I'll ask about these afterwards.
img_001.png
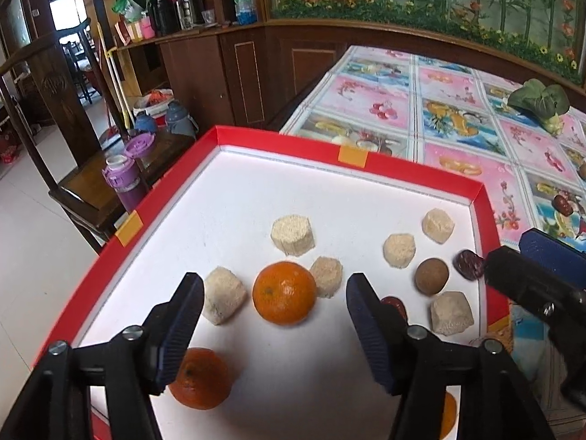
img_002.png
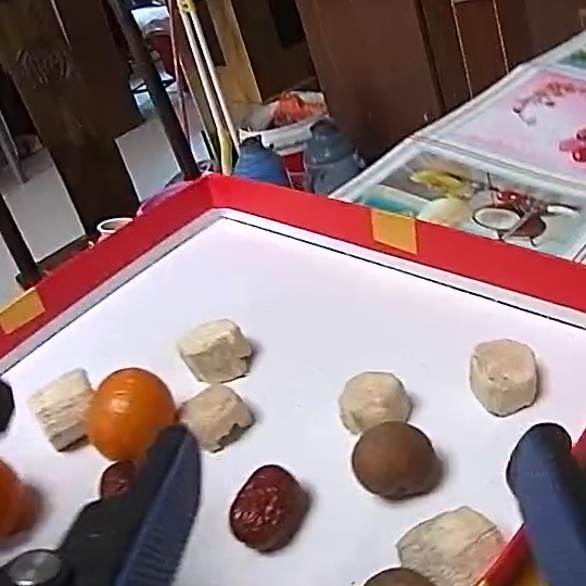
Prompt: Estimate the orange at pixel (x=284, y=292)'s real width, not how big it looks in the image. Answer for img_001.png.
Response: around 33 millimetres

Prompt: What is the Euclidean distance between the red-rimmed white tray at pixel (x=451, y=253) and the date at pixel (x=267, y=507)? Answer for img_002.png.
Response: around 129 millimetres

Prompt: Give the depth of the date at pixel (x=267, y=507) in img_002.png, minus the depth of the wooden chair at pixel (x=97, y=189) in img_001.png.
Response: -510 millimetres

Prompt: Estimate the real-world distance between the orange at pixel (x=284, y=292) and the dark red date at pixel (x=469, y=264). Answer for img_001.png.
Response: around 132 millimetres

